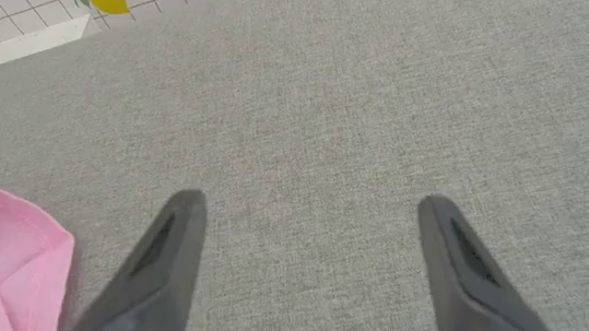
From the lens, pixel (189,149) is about 0.255 meters away.
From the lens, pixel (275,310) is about 0.188 meters away.
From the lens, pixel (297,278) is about 0.194 meters away.
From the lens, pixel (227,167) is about 0.239 meters away.
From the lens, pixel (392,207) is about 0.202 meters away.
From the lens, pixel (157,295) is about 0.081 meters away.
